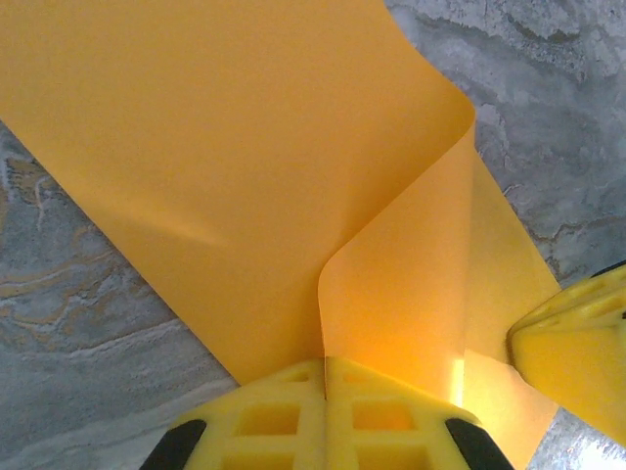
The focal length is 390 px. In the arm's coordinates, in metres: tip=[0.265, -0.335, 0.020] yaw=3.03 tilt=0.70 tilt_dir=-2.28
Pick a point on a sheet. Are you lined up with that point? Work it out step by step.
Sheet: at (225, 147)
Where the gripper would land if lowered straight down: (317, 376)
Gap right in the image ≈ -0.024 m
Gap up in the image ≈ 0.055 m
Image right, in the arm's axes = (cos(yaw), sin(yaw)) = (cos(3.03), sin(3.03)) = (-0.994, 0.111)
Image up, in the arm's axes = (-sin(yaw), cos(yaw)) = (-0.111, -0.994)
Move = gap right × image right + gap up × image up = -0.024 × (-0.994, 0.111) + 0.055 × (-0.111, -0.994) = (0.018, -0.057) m
Goal = tip + move = (0.265, -0.335) + (0.018, -0.057) = (0.283, -0.392) m
Distance to move = √(0.018² + (-0.057)²) = 0.060 m
Lined up (within 0.02 m)? 0.060 ≥ 0.02, so no
